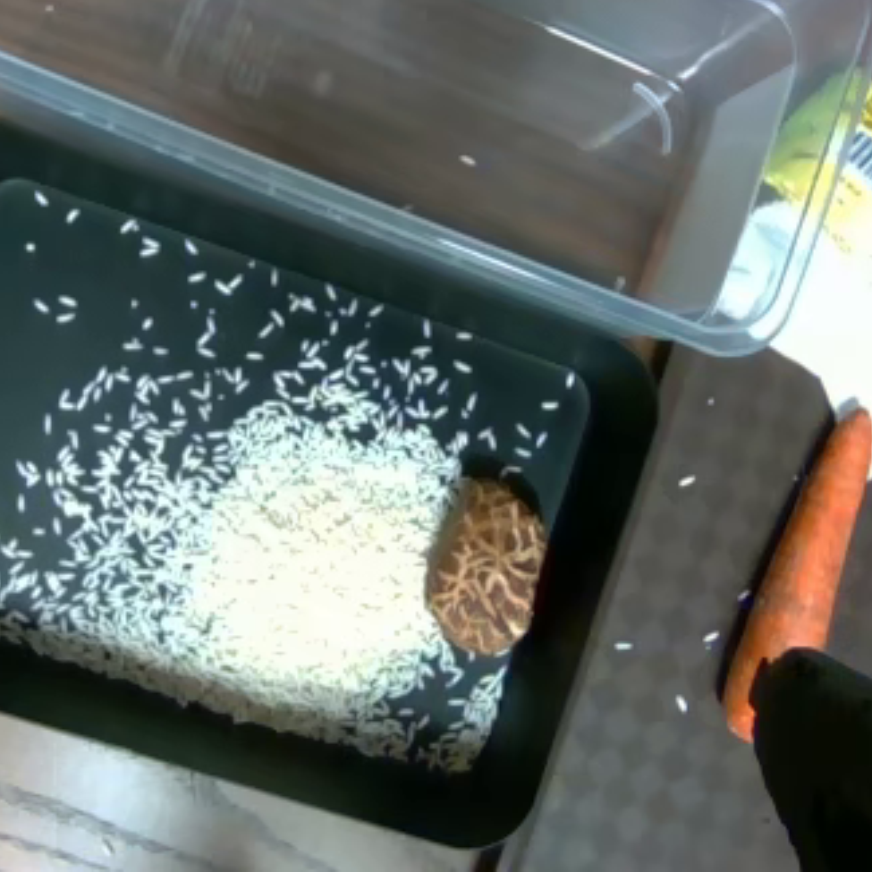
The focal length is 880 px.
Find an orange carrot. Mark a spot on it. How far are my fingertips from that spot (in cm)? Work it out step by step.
Where the fingertips would meet: pixel (339, 698), depth ≈ 9.5 cm
Orange carrot: pixel (798, 591), depth ≈ 33.2 cm
Ahead = object depth - fingertip depth = 33.2 - 9.5 = 23.7 cm
Right of the fingertips ≈ 17.3 cm
Down from the fingertips ≈ 4.3 cm
Total distance = sqrt(ahead^2 + right^2 + down^2) = sqrt(23.7^2 + 17.3^2 + 4.3^2) = 29.7 cm
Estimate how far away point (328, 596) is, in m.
0.333
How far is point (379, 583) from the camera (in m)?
0.335
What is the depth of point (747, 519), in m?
0.350
